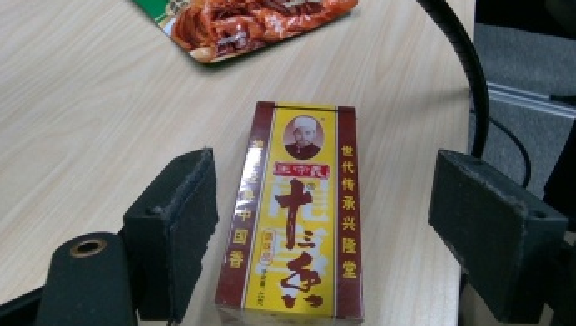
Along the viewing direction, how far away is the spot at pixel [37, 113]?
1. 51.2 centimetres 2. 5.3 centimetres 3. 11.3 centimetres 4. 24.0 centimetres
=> 4.
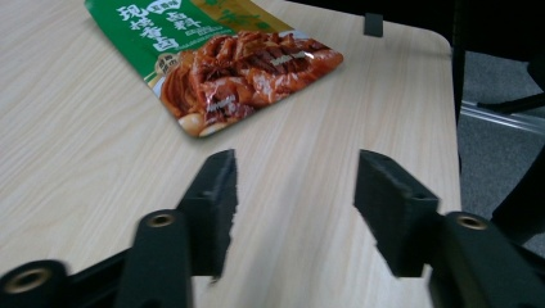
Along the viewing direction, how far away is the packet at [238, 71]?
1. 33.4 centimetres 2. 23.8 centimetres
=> 2.
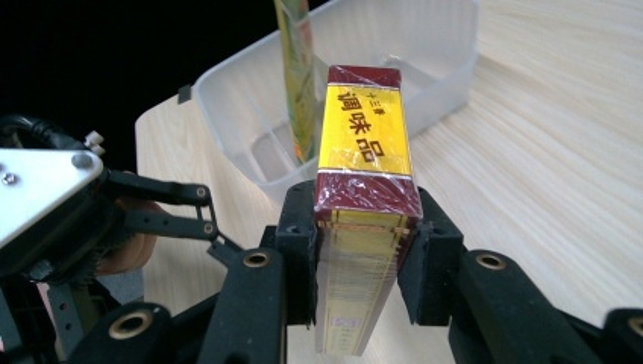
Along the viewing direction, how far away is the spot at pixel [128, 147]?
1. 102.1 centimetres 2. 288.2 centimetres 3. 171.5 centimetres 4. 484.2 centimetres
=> 1.
